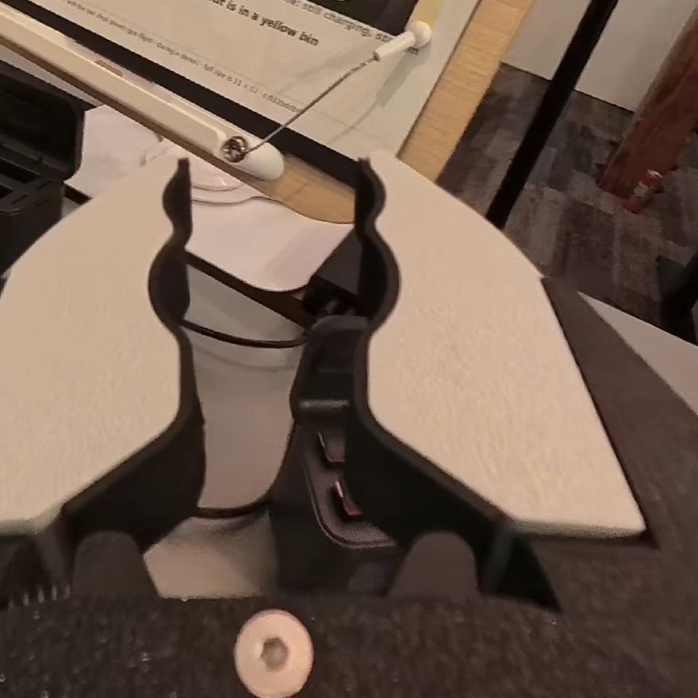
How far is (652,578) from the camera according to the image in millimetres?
68

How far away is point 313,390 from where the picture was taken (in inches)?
9.81

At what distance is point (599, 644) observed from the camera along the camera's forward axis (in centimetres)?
5.9

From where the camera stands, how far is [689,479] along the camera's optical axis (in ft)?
0.249

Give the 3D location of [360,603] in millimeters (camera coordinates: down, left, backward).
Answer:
(19, 0, -59)

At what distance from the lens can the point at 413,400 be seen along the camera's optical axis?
0.260 feet

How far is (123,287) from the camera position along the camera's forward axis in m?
0.088

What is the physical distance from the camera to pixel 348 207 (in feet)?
0.887

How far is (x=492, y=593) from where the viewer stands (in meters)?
0.076

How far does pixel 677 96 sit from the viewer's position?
223.1 cm
